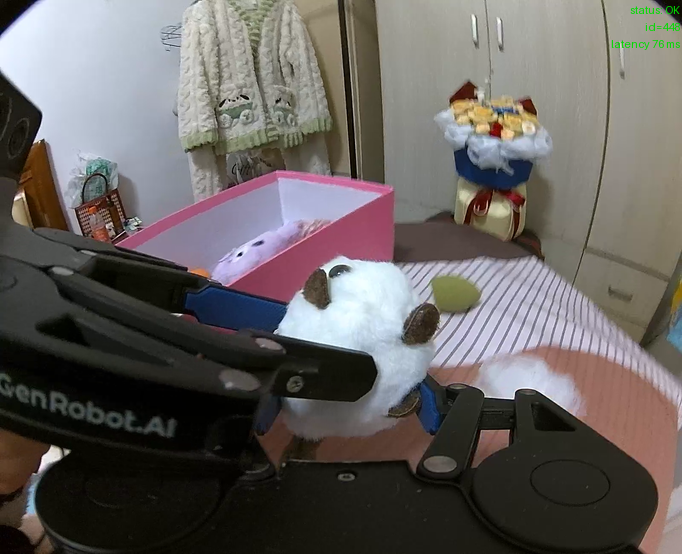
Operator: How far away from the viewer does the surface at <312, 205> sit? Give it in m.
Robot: 0.437 m
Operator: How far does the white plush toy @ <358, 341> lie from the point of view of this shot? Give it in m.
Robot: 0.105 m
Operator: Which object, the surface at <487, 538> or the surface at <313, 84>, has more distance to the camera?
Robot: The surface at <313, 84>
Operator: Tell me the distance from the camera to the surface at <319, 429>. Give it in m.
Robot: 0.114 m
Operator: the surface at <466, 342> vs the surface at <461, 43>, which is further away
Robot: The surface at <461, 43>
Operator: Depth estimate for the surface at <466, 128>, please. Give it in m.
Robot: 0.567 m
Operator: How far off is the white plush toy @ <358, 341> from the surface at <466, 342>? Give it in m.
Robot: 0.228 m
